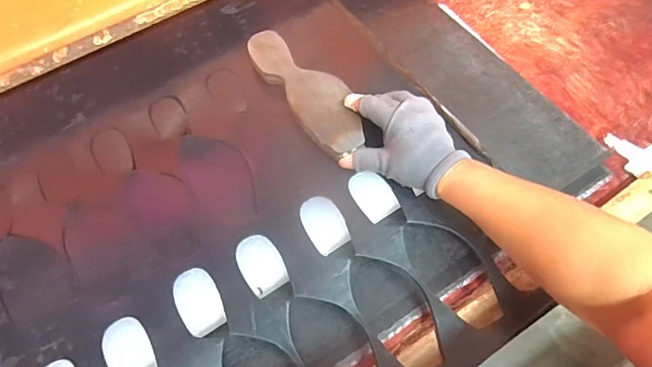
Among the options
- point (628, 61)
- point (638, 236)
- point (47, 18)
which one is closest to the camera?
point (638, 236)

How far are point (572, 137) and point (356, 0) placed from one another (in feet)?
1.136

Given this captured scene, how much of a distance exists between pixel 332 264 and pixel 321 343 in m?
0.078

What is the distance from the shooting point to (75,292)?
434 mm

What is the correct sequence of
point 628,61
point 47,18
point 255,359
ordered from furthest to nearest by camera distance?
point 628,61 → point 47,18 → point 255,359

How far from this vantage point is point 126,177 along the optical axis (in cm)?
49.2

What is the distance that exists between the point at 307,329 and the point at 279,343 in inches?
1.55

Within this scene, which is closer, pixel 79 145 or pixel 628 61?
pixel 79 145

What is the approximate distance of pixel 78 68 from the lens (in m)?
0.577

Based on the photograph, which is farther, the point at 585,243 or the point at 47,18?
the point at 47,18

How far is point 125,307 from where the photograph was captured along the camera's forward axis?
42.5cm

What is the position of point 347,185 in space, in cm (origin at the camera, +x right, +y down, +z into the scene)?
(2.2, 0.2, 47.8)

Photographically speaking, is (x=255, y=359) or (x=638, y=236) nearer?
(x=638, y=236)

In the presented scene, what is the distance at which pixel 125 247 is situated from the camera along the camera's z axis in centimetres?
45.4

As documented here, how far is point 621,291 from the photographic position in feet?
1.042

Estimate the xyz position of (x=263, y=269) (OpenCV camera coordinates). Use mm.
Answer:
(-60, 83, 446)

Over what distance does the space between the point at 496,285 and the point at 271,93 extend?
32.0 cm

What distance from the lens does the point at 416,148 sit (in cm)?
44.7

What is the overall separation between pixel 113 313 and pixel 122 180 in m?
0.142

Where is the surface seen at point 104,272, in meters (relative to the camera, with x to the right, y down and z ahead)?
(-0.214, 0.086, 0.443)

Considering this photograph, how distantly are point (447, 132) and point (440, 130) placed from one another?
1.5 cm

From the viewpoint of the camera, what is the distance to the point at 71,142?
518 millimetres

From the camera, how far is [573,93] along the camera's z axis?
0.579m
